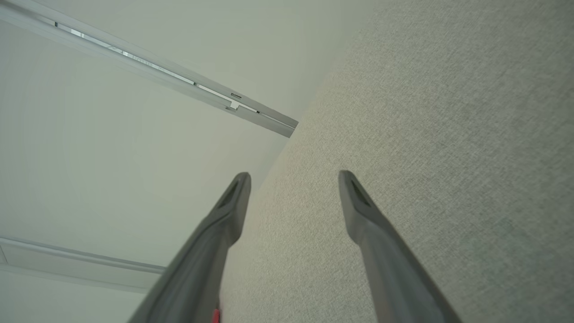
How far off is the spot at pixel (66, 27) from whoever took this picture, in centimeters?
56.8 centimeters.
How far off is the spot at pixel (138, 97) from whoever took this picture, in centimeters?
69.4 centimeters.
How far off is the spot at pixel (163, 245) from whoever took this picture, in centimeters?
105.8 centimeters.
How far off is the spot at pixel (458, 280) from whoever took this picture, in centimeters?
13.3 centimeters.
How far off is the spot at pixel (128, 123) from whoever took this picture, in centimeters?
73.2 centimeters.
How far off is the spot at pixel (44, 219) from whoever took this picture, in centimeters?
88.1 centimeters.
